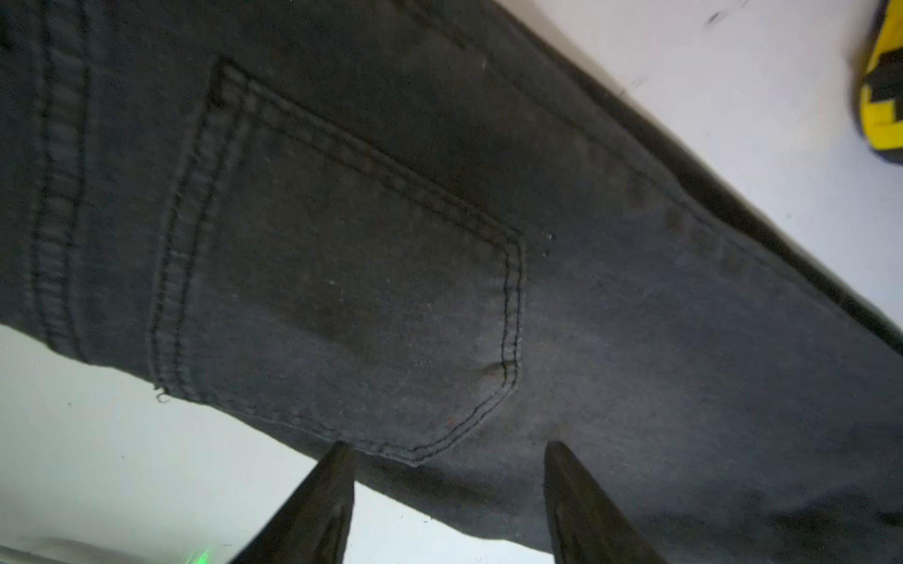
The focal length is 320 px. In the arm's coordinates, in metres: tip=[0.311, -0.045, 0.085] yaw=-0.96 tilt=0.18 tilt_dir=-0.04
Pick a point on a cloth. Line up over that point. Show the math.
Cloth: pixel (341, 269)
Spot straight below the gripper: (435, 372)
Offset right in the picture ≈ -0.034 m
Offset up in the picture ≈ 0.046 m
Picture right, in the arm's axes = (cos(yaw), sin(yaw)) = (cos(-0.96), sin(-0.96)) = (0.574, -0.819)
Picture up, in the arm's axes = (-sin(yaw), cos(yaw)) = (0.819, 0.574)
Move = offset right × picture right + offset up × picture up = -0.034 × (0.574, -0.819) + 0.046 × (0.819, 0.574) = (0.018, 0.054) m
Goal = tip + move = (0.311, -0.045) + (0.018, 0.054) = (0.329, 0.009) m
Length of the move = √(0.018² + 0.054²) = 0.057 m
Lined up already (within 0.02 m)? 0.057 ≥ 0.02, so no
